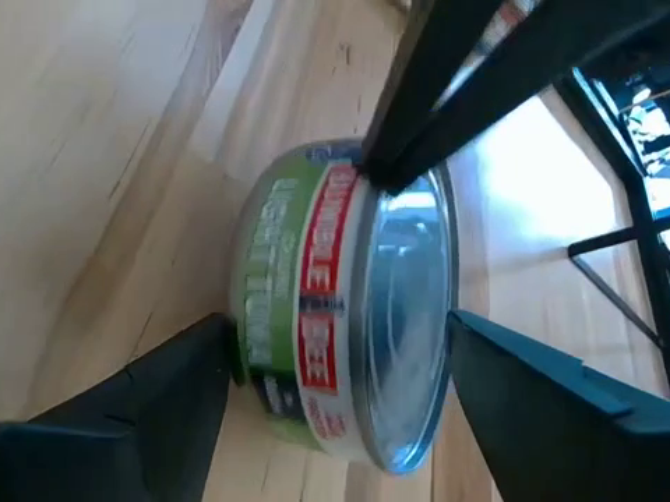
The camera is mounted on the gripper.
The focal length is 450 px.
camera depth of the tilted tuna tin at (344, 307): 83 mm
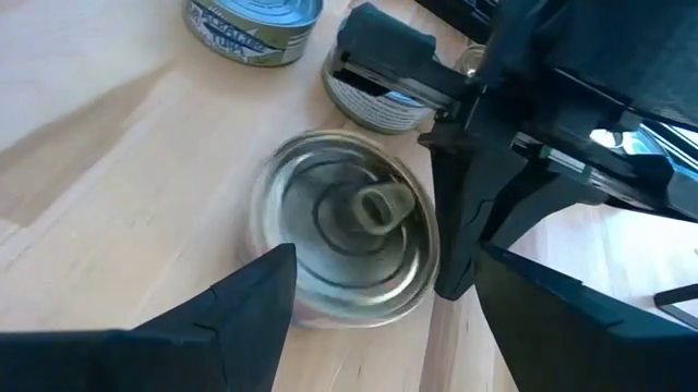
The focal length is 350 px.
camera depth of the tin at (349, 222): 160 mm
